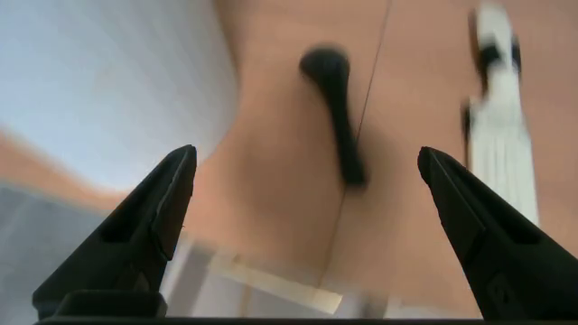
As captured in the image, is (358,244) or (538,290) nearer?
(538,290)

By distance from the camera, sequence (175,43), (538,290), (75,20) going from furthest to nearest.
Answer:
(175,43) → (75,20) → (538,290)

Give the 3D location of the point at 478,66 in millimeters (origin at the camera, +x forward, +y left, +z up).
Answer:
(288, -188, 94)

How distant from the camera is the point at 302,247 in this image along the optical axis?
0.713 ft

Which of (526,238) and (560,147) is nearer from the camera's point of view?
(526,238)

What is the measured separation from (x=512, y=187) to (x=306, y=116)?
0.559ft

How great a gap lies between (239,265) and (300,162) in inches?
3.68

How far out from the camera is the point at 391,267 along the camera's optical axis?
0.209 metres

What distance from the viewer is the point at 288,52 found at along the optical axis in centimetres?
30.1

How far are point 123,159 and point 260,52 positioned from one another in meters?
0.170

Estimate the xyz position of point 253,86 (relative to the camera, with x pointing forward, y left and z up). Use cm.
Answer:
(28.1, 3.3, 7.2)

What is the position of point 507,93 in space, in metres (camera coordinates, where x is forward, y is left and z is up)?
(0.259, -0.195, 0.060)

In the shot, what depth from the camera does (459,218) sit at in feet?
0.309

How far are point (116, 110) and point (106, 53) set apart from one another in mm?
37

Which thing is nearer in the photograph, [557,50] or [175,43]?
[175,43]

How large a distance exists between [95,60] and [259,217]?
0.476ft

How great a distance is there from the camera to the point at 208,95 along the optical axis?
0.713 feet

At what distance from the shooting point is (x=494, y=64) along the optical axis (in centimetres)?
27.1

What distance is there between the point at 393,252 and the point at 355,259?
2.8 centimetres

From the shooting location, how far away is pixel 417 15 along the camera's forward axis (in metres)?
0.329

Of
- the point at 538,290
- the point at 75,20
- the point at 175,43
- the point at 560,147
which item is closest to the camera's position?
the point at 538,290

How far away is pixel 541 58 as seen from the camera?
0.292 metres

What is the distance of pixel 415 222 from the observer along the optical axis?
221 millimetres
